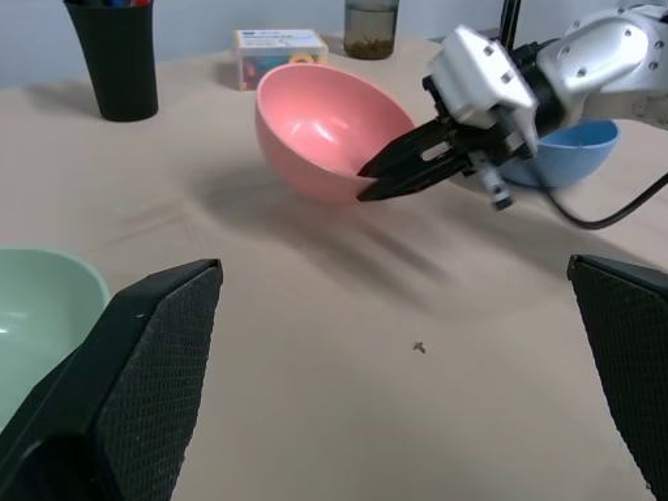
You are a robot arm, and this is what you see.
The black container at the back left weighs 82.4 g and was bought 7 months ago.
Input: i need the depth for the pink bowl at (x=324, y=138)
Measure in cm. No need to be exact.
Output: I'd estimate 42 cm.
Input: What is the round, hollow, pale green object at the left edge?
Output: Bowl
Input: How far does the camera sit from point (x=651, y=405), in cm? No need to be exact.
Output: Looks like 8 cm.
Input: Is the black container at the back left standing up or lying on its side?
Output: The black container is standing upright.
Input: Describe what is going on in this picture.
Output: A white and black robot arm is tilting a pink bowl on a tan table, with a green bowl, a blue bowl and a few containers around it.
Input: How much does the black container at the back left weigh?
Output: The black container weighs 82.4 g.
